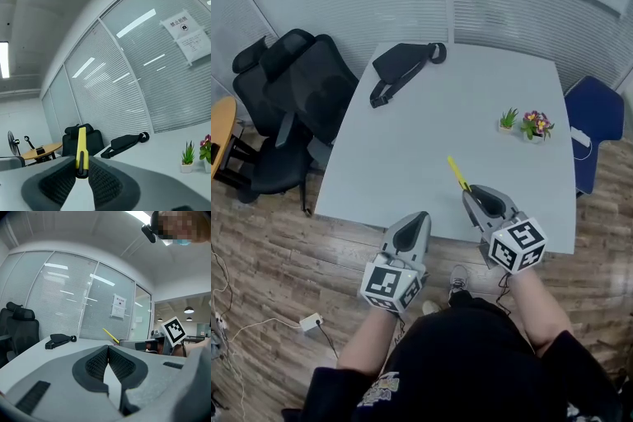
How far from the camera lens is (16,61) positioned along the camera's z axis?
1807mm

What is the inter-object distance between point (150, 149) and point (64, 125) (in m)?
1.854

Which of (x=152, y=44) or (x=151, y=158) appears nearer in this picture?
(x=151, y=158)

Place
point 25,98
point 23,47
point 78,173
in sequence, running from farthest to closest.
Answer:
point 25,98 > point 23,47 > point 78,173

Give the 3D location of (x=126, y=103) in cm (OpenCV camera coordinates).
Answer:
(23.8, -2.1, 101.8)

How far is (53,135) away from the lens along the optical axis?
2.514 meters

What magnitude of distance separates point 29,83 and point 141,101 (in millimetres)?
3792

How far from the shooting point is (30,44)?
168.0 centimetres

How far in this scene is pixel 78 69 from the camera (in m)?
1.418

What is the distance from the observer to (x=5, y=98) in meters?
1.933

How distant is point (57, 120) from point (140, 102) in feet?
6.944

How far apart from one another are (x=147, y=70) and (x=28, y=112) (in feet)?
11.852

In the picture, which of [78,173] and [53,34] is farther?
[53,34]

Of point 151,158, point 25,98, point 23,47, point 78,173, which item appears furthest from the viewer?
point 25,98

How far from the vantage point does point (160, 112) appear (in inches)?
32.67

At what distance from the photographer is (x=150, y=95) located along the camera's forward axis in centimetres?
87.3

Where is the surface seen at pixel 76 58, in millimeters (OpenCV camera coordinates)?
(-463, -831, 1403)

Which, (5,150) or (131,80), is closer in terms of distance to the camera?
(131,80)

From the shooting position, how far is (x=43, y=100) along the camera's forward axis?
268.7 centimetres

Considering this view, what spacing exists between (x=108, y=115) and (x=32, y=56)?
3.022 m

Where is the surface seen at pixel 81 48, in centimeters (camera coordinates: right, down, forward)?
(-34.0, -94.6, 130.3)

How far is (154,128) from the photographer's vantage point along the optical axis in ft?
2.847

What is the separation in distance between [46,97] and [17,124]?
1.469 meters
